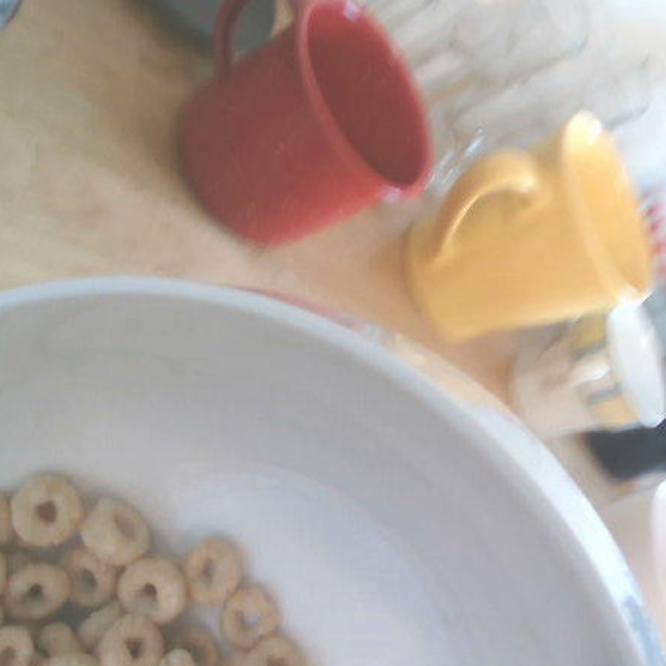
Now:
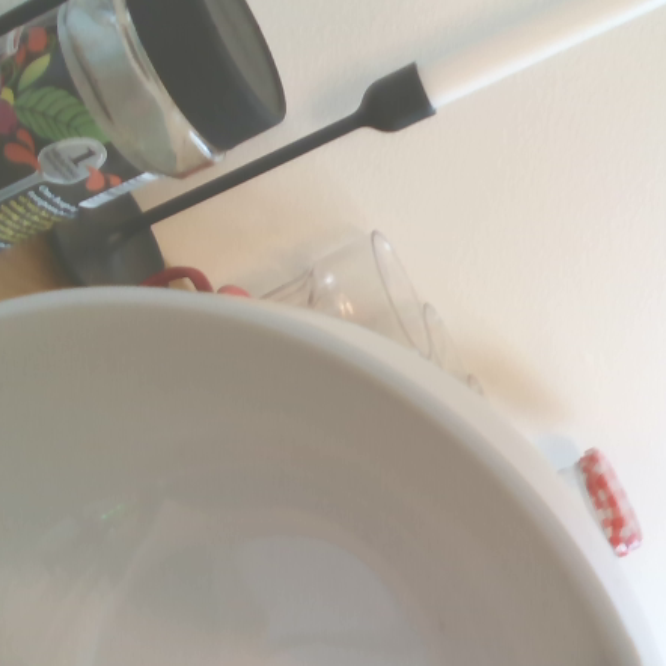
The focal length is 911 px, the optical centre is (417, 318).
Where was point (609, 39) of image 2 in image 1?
out of view
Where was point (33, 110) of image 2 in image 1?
out of view
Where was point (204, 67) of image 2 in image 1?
out of view
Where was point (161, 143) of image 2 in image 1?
out of view
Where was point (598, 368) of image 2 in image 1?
out of view
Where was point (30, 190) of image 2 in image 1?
out of view
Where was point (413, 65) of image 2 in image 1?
out of view
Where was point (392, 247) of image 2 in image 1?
out of view
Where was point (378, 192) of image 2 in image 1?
out of view
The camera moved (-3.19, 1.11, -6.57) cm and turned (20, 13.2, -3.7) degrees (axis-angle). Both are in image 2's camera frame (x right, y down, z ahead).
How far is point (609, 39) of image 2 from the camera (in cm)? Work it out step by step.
Same point in image 1: out of view, so can't triangulate
Depth ≈ 54.9 cm
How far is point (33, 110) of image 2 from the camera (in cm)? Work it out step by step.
Same point in image 1: out of view, so can't triangulate
Depth ≈ 29.7 cm
